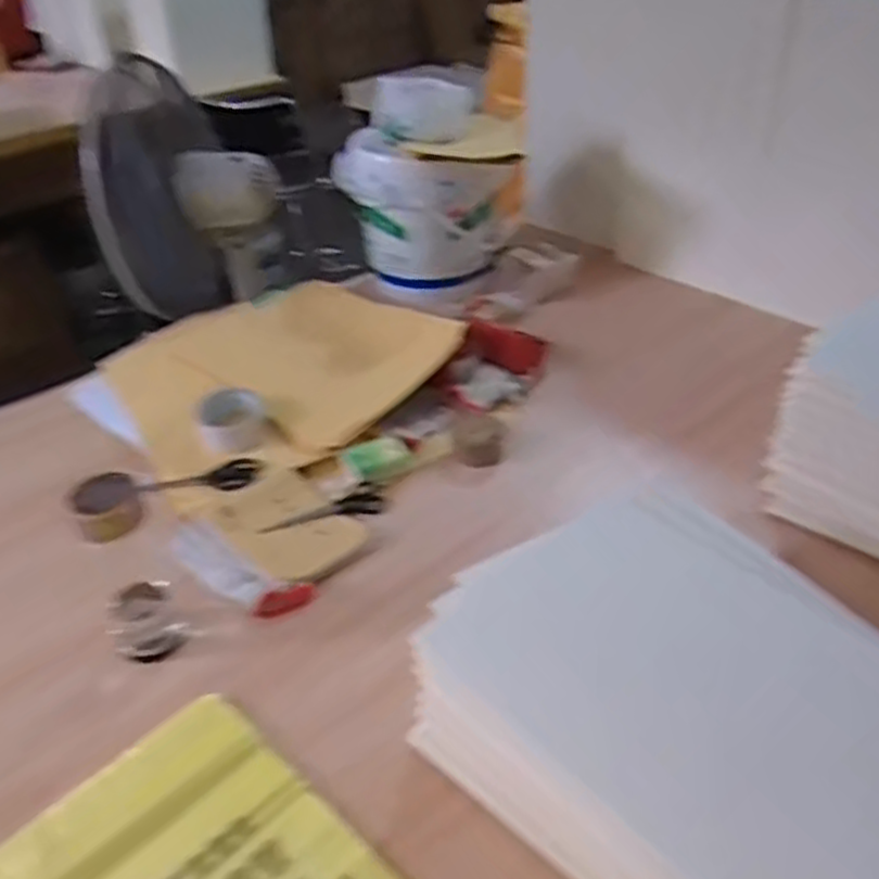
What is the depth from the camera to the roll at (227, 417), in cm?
109.2
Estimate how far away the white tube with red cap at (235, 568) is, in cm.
90.2
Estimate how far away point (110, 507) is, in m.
0.74
